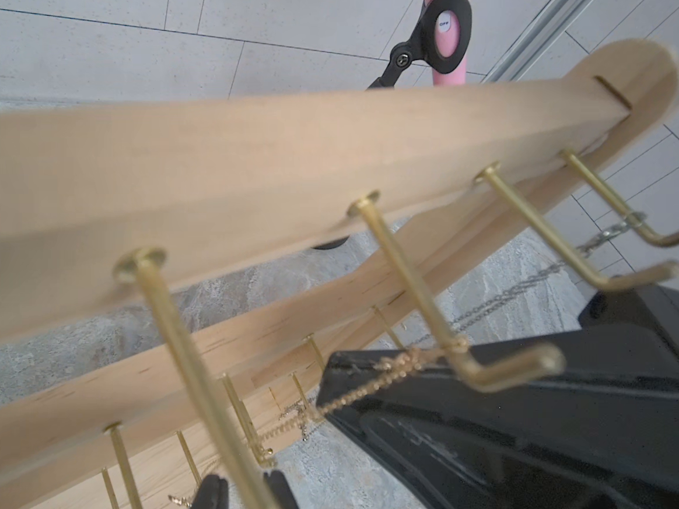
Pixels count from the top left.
> From the camera's point of view, which is nearer: point [225, 42] or point [358, 324]?
A) point [225, 42] B) point [358, 324]
B
> From the camera's point of view, which is nearer: point [113, 403] or point [437, 33]?
A) point [437, 33] B) point [113, 403]
B
> From the camera's point of view, which is nearer: point [631, 58] or point [363, 51]?
A) point [631, 58] B) point [363, 51]
A
> How much distance separates the camera from point [311, 320]?
A) 65.7 cm B) 24.8 cm C) 15.3 cm D) 40.4 cm
C
